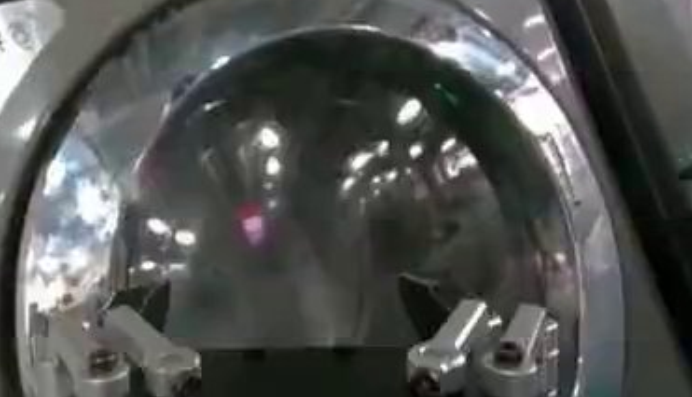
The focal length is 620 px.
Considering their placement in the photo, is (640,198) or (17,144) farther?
(640,198)

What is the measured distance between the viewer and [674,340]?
0.71 meters

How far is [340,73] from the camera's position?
557 millimetres

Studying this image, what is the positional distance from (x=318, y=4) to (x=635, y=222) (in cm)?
45.1

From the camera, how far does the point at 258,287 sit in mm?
530

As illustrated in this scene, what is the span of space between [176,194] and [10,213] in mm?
128

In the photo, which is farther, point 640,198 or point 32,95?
point 640,198

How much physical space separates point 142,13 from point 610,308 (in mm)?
511

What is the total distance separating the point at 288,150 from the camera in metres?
0.55

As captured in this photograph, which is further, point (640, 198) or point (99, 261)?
point (640, 198)

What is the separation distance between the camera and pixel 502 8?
0.65 m

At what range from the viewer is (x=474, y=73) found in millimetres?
589

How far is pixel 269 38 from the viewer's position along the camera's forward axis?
50.7 centimetres

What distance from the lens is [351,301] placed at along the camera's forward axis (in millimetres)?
566

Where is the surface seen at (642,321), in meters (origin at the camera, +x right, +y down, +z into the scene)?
(0.306, 0.127, 0.700)

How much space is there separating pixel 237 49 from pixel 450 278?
29.2 cm

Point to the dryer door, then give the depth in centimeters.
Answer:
(318, 211), 56.2 centimeters

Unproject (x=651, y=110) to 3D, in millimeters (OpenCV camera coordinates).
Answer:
(338, -100, 732)
